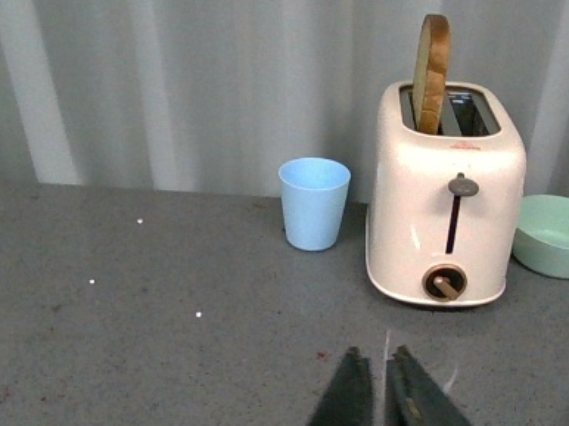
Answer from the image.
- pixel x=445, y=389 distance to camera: 47.0 cm
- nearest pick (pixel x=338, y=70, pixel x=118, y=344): Pixel x=118, y=344
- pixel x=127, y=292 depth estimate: 58.8 cm
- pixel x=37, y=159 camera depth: 78.7 cm
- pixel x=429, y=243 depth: 52.0 cm
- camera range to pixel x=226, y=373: 48.6 cm
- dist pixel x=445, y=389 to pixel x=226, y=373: 18.2 cm
